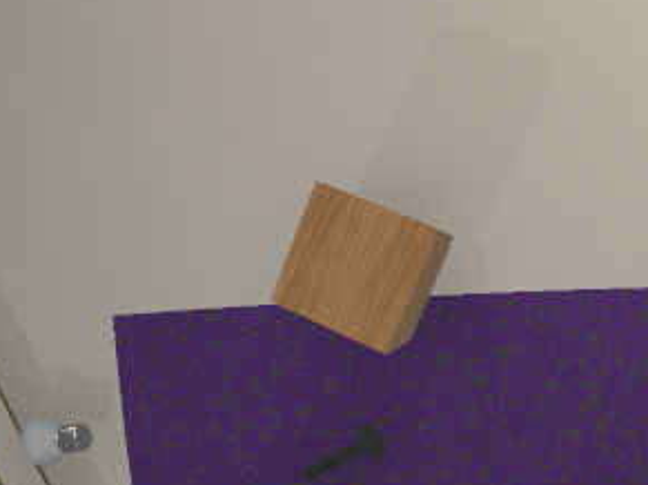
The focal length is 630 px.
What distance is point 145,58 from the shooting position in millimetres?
294

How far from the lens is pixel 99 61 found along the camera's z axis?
304mm

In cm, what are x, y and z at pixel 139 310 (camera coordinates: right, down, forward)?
(-8.8, 3.1, 29.0)

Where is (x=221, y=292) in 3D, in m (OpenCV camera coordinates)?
(-0.045, 0.022, 0.277)

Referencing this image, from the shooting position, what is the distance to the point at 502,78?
0.796 feet

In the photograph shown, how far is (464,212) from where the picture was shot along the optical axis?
0.245 meters

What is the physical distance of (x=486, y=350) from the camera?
24.0 cm

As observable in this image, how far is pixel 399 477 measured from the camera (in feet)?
0.813

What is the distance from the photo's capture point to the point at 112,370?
0.965 ft

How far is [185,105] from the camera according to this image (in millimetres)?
286
